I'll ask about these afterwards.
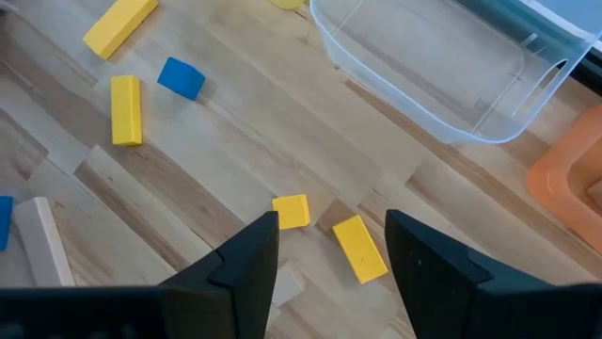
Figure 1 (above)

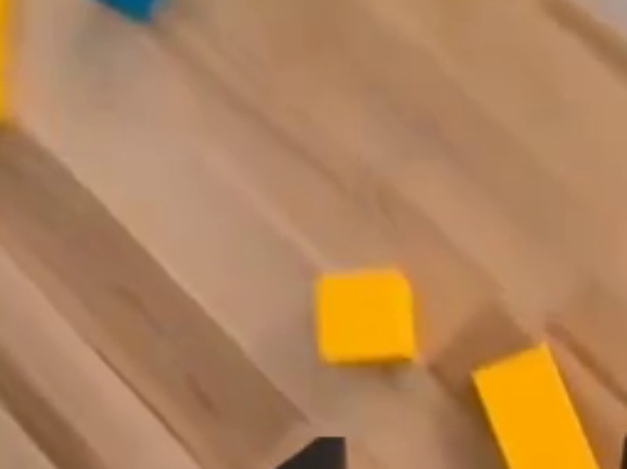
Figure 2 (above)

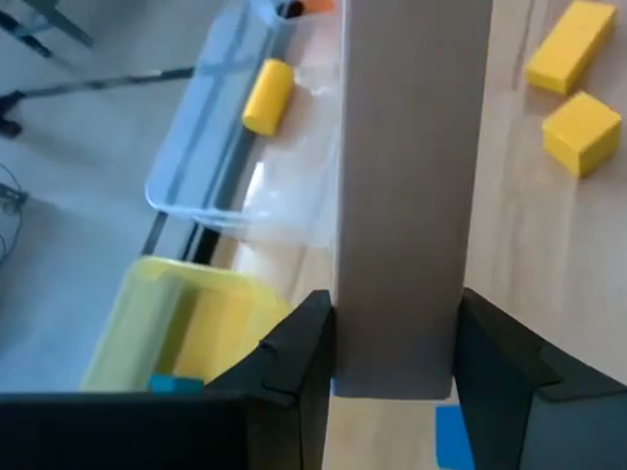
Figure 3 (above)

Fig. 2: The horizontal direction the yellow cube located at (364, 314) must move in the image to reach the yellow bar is right.
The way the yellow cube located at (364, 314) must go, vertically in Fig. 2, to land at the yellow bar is down.
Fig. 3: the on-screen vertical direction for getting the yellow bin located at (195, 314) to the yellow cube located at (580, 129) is up
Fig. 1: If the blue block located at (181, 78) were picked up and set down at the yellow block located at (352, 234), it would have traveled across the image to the right.
